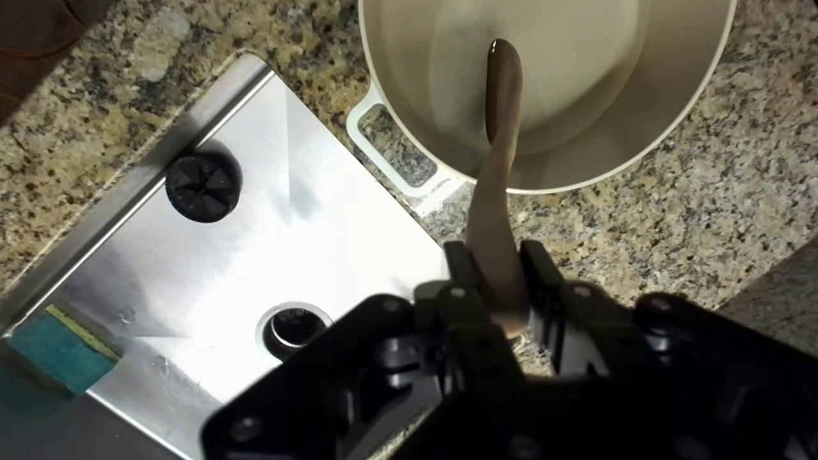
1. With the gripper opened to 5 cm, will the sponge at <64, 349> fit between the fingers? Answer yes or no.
No.
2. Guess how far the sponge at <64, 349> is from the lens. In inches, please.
Roughly 24.0 in.
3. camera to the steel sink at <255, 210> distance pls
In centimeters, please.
Roughly 59.6 cm.
